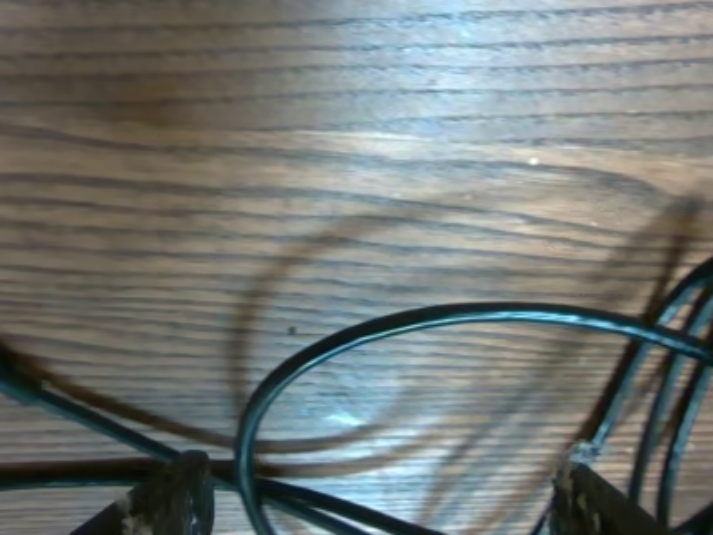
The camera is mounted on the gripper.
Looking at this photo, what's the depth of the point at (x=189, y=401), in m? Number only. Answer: 0.167
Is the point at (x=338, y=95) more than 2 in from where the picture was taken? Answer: Yep.
